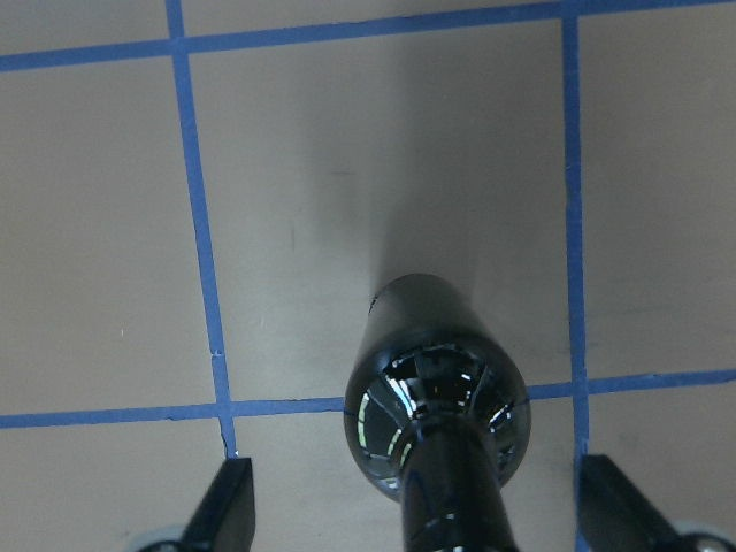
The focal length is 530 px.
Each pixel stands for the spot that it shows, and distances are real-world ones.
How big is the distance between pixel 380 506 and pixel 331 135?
0.844 feet

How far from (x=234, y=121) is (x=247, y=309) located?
0.401 ft

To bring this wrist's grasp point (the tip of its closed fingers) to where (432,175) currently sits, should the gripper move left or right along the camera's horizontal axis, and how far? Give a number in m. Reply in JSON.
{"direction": "right", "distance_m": 0.026}

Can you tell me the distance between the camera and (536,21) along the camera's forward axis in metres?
0.322

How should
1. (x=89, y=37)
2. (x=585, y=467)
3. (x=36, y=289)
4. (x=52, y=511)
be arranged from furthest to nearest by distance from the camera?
(x=52, y=511)
(x=36, y=289)
(x=89, y=37)
(x=585, y=467)

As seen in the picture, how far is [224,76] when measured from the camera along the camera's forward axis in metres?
0.332

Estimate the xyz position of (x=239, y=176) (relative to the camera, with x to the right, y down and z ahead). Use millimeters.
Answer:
(-86, -63, 342)

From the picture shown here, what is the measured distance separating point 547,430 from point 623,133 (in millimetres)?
201

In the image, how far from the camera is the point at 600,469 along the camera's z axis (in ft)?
0.442

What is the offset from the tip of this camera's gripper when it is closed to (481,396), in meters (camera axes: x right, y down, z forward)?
(0.027, -0.015, 0.031)

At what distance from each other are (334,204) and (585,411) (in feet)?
0.720

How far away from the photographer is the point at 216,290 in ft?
1.162

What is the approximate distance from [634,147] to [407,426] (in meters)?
0.249

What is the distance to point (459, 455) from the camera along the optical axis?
159mm

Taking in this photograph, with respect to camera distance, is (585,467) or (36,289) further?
(36,289)

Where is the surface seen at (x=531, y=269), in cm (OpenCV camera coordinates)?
(10.3, -0.3, 34.6)

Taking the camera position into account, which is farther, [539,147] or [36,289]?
[36,289]

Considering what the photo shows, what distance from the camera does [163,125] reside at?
0.338m

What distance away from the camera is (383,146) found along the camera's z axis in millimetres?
336

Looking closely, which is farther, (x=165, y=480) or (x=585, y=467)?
(x=165, y=480)

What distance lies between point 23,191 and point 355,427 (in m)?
0.289

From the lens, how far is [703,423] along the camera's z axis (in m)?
0.360

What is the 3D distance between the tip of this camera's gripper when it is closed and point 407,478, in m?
0.005

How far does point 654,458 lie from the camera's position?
365 mm

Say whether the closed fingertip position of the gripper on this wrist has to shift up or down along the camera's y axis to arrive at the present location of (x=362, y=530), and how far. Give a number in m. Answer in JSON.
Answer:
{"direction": "down", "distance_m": 0.124}

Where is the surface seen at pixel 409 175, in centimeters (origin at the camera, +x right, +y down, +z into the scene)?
(2.3, -6.3, 33.9)

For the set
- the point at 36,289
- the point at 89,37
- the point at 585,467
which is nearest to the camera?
the point at 585,467
